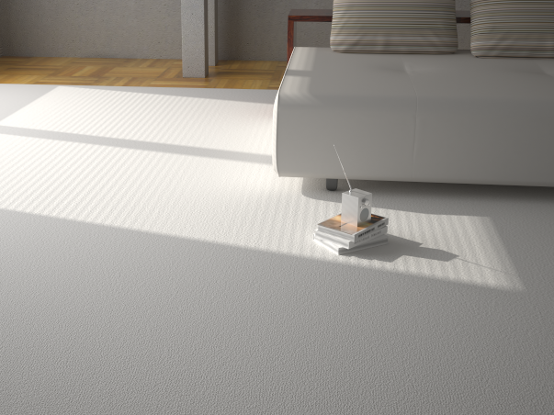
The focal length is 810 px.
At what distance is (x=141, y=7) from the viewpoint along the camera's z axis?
7815 millimetres

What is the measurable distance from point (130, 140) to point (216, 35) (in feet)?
9.26

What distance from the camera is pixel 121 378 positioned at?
2487 millimetres

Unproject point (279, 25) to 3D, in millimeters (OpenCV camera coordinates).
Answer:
(26, -1760, 7780)

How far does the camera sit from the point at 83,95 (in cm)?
634

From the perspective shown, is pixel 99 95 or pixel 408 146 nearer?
pixel 408 146

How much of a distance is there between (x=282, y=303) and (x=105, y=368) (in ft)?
2.41

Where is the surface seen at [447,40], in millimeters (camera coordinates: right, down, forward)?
(1055, -1035, 5070)

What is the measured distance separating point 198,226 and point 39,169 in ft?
4.20

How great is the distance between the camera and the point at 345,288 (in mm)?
3119

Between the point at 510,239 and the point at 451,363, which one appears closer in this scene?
the point at 451,363

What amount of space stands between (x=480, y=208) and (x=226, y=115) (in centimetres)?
231

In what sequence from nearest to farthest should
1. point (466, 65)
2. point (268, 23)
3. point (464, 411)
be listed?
point (464, 411)
point (466, 65)
point (268, 23)

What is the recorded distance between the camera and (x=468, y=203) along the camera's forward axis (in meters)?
4.05

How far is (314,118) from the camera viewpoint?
3.99 metres

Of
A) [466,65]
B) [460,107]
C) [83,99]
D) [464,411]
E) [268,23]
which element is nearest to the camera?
[464,411]

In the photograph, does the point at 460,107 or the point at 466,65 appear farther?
the point at 466,65

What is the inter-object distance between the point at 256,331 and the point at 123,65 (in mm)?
5318

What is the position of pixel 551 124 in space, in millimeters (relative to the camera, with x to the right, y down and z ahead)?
(1291, -395, 3911)

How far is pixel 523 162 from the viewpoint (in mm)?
3983

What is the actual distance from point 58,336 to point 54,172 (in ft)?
6.20

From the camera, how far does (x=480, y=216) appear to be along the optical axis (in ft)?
12.7

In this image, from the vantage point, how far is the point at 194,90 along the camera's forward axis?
654 cm
